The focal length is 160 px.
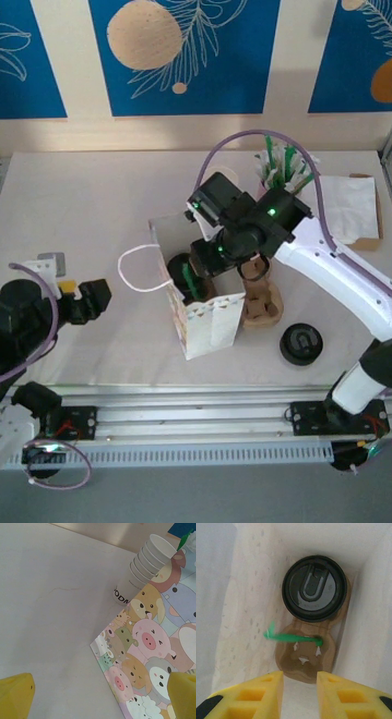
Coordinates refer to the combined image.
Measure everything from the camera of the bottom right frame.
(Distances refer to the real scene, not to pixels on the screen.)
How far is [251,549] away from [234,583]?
3.5 centimetres

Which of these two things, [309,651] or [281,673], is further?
[309,651]

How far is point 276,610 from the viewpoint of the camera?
0.25m

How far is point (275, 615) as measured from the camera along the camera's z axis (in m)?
0.26

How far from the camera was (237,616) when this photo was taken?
0.495 ft

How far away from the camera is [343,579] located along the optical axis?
20.2 cm

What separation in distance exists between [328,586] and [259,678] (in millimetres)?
157

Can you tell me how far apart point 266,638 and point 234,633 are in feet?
0.30

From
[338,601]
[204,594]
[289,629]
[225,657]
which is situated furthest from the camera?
[289,629]

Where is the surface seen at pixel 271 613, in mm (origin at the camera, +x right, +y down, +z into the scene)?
(-33, -10, 233)

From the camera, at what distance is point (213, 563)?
0.10 meters

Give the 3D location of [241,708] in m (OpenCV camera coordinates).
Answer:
(-0.019, 0.032, 0.059)

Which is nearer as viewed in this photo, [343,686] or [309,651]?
[343,686]

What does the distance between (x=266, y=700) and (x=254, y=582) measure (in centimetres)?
12.8

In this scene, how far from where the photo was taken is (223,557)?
0.11 meters

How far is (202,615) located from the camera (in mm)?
108

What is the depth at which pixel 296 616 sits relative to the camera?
21.6 cm
